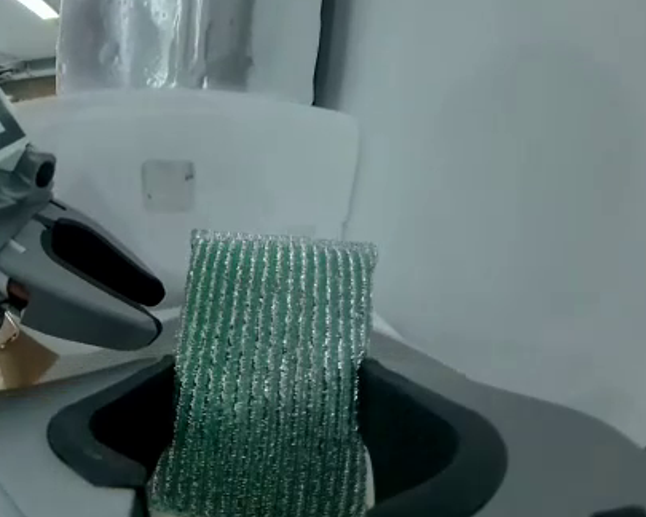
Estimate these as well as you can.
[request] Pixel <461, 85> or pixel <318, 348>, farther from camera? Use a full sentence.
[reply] Depth comparison of pixel <461, 85> and pixel <318, 348>: the farther is pixel <461, 85>.
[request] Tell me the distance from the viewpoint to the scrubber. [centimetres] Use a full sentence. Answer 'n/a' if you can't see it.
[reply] The estimated depth of the scrubber from the camera is 7.6cm.
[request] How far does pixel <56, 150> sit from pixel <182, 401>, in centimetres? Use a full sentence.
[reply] In the real scene, pixel <182, 401> and pixel <56, 150> are separated by 27.3cm, point to point.
